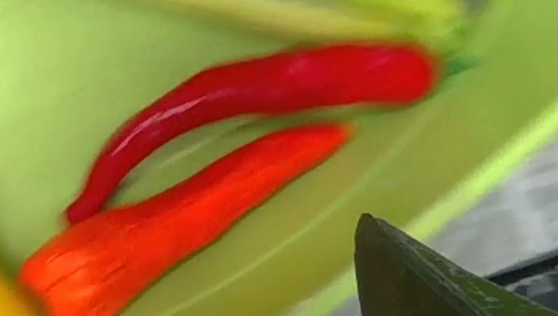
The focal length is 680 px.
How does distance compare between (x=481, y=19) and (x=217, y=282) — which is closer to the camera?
(x=217, y=282)

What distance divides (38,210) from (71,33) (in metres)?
0.072

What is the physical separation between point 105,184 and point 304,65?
9.1cm

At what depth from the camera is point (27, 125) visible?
0.261 metres

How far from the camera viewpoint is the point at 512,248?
0.350 meters

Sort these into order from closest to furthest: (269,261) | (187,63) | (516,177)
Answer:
(269,261) → (187,63) → (516,177)

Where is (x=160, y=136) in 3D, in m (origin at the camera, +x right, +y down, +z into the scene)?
(-0.047, -0.008, 0.263)

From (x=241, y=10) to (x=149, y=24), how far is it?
3.8 centimetres

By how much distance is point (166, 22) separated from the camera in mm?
273

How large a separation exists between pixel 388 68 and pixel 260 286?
99 millimetres

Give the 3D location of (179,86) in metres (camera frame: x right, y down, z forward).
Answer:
(-0.039, -0.028, 0.265)

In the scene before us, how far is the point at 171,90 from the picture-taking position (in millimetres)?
264

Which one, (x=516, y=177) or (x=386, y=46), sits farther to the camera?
(x=516, y=177)

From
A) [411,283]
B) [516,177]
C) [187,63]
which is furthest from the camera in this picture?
[516,177]

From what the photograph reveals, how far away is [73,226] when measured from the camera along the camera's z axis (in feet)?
0.835

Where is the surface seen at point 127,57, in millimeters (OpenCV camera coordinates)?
(-61, -40, 270)

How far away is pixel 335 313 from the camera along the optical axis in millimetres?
323

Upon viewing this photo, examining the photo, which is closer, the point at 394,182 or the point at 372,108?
the point at 394,182

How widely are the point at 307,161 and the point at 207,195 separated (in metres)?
0.045

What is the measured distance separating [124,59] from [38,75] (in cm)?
3.4

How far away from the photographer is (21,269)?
0.808 ft

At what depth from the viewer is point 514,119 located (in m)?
0.255

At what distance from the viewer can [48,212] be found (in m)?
0.268
